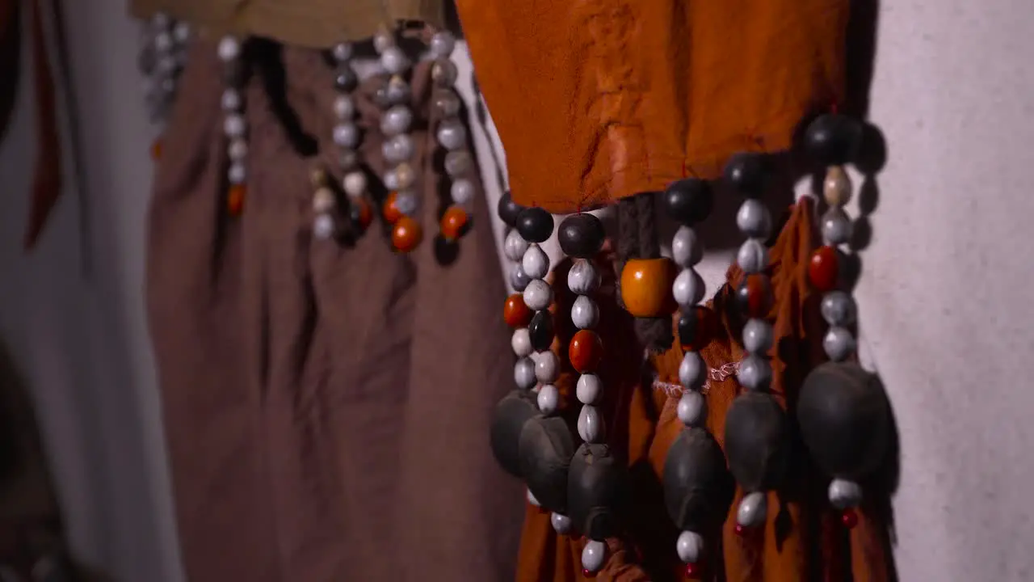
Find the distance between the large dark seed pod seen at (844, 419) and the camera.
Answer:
47.4cm.
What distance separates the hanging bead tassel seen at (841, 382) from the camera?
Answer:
47.9cm.
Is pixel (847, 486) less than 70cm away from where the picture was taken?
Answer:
Yep.
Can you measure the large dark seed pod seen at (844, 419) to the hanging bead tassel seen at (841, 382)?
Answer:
1.5cm.
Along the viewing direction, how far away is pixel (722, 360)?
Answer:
53.1cm.
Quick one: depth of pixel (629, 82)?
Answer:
49.7cm.
